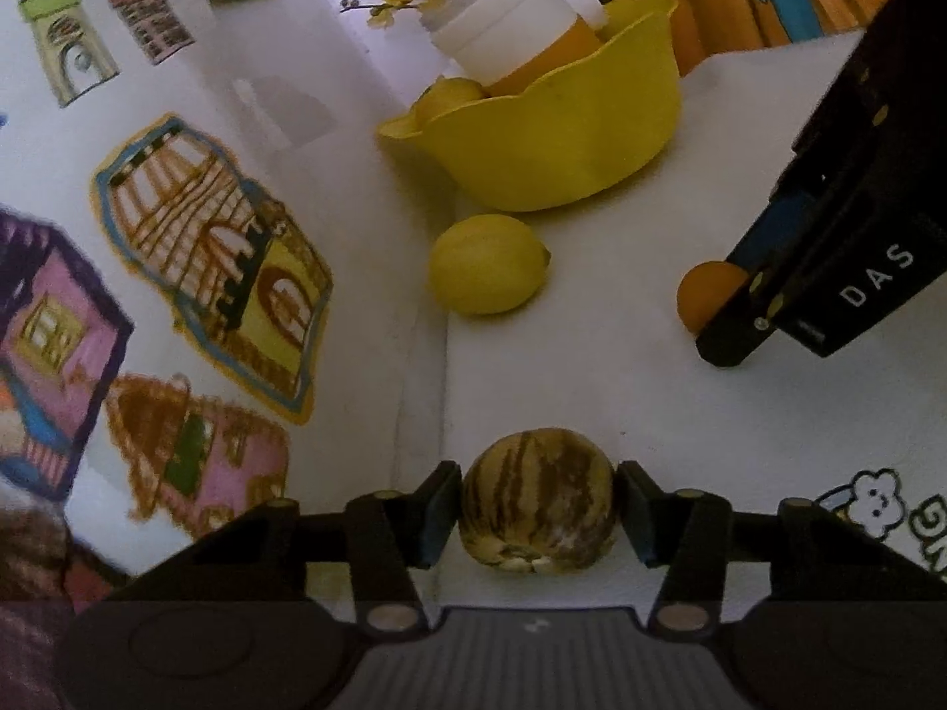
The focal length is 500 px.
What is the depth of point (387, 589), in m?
0.068
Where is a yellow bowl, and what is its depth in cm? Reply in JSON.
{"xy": [567, 152], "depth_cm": 25.8}
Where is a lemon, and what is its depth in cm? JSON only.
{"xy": [486, 264], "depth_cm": 24.3}
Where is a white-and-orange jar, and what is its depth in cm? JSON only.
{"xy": [513, 38], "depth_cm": 24.0}
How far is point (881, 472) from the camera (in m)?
0.126
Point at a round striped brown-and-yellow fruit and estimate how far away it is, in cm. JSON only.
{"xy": [536, 504], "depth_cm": 13.0}
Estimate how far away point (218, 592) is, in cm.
5.7
